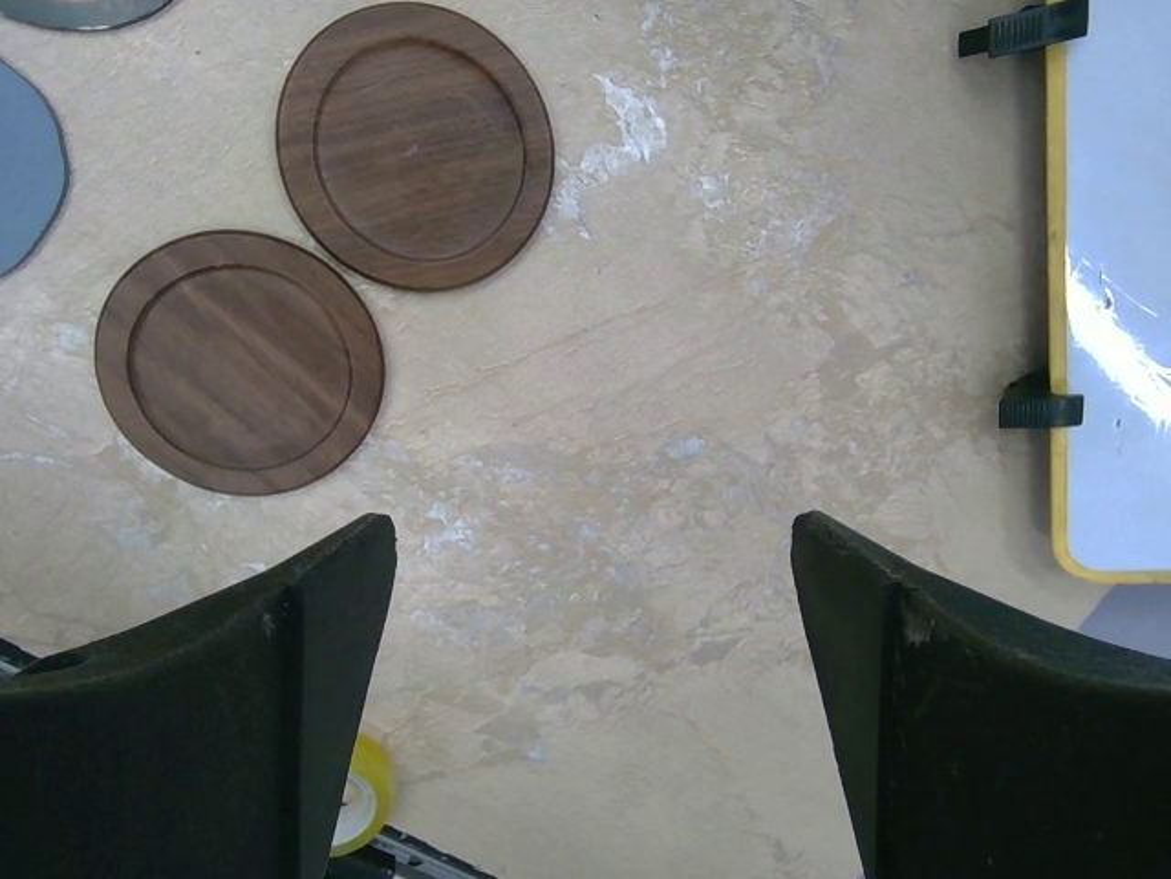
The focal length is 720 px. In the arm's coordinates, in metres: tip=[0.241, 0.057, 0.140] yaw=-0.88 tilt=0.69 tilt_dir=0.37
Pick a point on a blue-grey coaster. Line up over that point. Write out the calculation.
Blue-grey coaster: at (33, 165)
Going straight down, the gripper lands at: (508, 409)
Offset right in the picture ≈ -0.143 m
Offset up in the picture ≈ 0.083 m
Picture right, in the arm's axes = (cos(yaw), sin(yaw)) = (cos(-0.88), sin(-0.88)) = (0.637, -0.771)
Picture up, in the arm's axes = (-sin(yaw), cos(yaw)) = (0.771, 0.637)
Move = offset right * picture right + offset up * picture up = -0.143 * (0.637, -0.771) + 0.083 * (0.771, 0.637) = (-0.027, 0.163) m
New position = tip + move = (0.241, 0.057) + (-0.027, 0.163) = (0.214, 0.220) m
Distance to move = sqrt((-0.027)^2 + 0.163^2) = 0.165 m
Lined up to begin with (within 0.02 m)? 0.165 >= 0.02, so no
